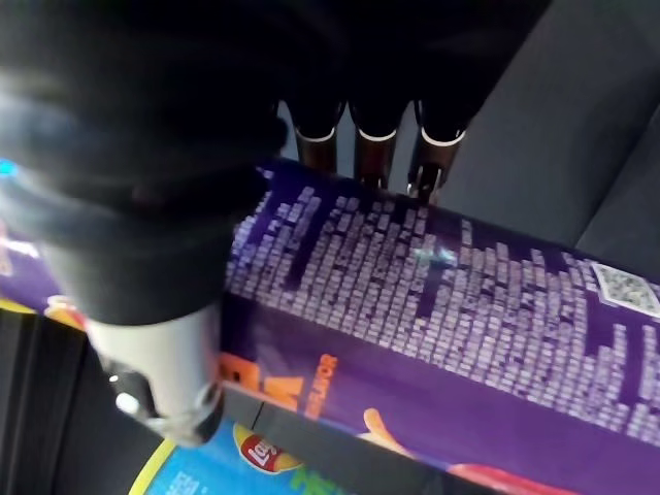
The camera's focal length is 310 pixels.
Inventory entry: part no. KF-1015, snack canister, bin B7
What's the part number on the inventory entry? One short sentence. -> The part number is KF-1015.
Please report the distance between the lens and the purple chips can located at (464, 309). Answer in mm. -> 87
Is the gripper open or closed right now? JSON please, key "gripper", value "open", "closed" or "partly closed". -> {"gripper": "partly closed"}
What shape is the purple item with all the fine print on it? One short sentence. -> It's a long cylinder.
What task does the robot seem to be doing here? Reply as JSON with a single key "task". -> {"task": "grasping a purple container"}
